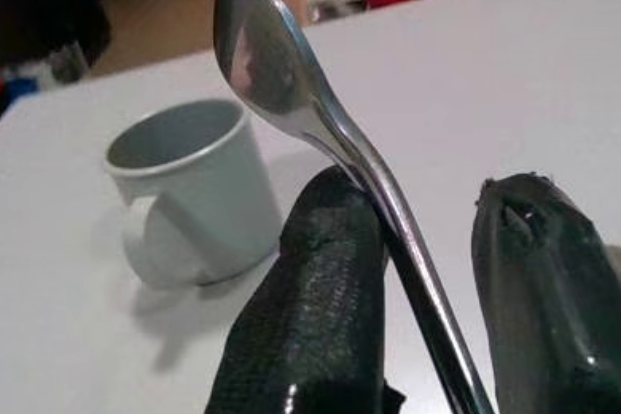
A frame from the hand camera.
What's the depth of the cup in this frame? 327mm
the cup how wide 77mm
